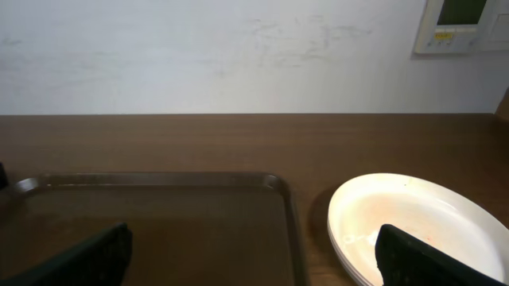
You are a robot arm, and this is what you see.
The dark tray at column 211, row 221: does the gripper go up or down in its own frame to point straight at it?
down
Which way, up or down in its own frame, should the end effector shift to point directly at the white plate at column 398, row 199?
down
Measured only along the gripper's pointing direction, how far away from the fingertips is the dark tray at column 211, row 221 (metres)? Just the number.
0.18
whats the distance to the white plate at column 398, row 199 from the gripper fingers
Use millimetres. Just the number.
306
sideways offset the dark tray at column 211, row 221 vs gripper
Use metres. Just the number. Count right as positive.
-0.05
